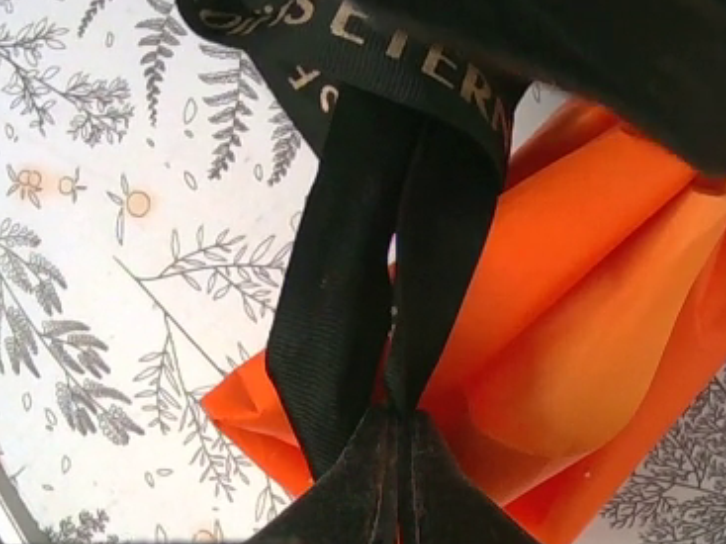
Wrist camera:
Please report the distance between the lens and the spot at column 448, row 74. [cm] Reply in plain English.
Maybe 14.7 cm.

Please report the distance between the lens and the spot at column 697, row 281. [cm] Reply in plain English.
Maybe 15.8 cm.

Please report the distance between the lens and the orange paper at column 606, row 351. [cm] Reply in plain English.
Maybe 14.5 cm.

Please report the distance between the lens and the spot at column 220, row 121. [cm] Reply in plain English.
Maybe 24.8 cm.

